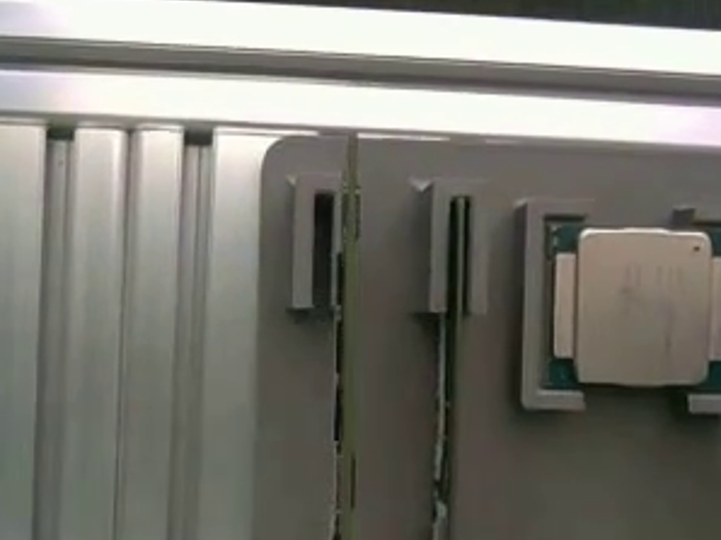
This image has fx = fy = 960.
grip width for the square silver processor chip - 1.5 inches
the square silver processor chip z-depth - 10.3 inches
